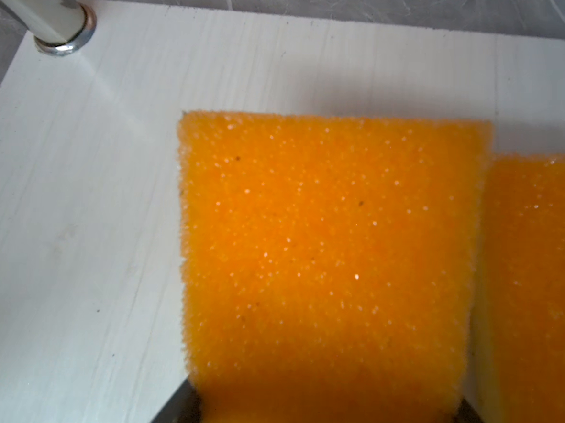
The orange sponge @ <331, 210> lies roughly 58 mm from the fingertips.
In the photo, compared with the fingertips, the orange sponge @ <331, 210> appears higher.
